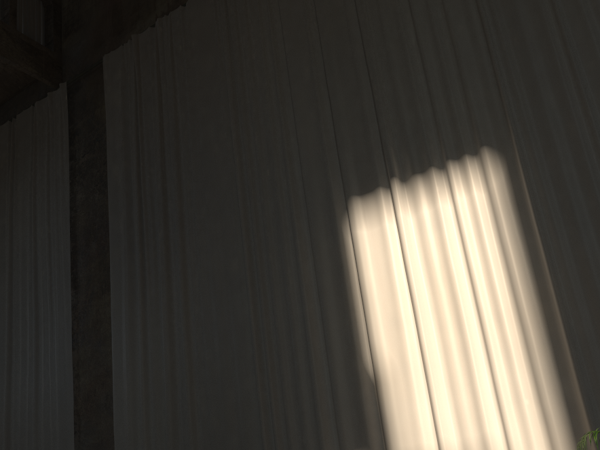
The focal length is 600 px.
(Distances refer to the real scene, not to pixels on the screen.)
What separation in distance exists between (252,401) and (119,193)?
4.24 meters

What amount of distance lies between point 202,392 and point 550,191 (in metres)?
4.77

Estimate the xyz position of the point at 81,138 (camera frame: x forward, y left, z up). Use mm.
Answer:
(10762, 3837, 1492)

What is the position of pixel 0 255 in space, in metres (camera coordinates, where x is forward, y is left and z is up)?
(10.90, 5.44, -0.56)

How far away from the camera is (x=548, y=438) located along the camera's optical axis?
5253mm

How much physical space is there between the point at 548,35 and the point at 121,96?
6.63 m

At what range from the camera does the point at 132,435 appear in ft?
26.2

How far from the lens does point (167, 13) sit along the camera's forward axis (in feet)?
33.9

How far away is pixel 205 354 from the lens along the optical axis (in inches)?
304

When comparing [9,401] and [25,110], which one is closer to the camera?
[9,401]

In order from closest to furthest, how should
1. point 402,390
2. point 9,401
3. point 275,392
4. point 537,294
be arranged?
point 537,294 < point 402,390 < point 275,392 < point 9,401

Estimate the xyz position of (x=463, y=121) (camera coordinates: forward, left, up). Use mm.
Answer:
(6680, -1781, 1121)

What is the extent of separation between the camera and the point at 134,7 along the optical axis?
35.7ft

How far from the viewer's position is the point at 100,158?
1031 cm

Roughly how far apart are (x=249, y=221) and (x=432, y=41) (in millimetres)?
3103

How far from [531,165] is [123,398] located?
242 inches

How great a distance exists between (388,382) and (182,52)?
6.13m

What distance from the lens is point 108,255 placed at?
31.3 ft

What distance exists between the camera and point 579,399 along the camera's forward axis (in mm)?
5164

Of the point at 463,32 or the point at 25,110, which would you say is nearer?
the point at 463,32

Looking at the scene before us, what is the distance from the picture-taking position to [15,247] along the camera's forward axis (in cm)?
1072

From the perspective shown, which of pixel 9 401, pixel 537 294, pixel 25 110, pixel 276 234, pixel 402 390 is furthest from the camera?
pixel 25 110

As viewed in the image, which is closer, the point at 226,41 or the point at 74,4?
the point at 226,41
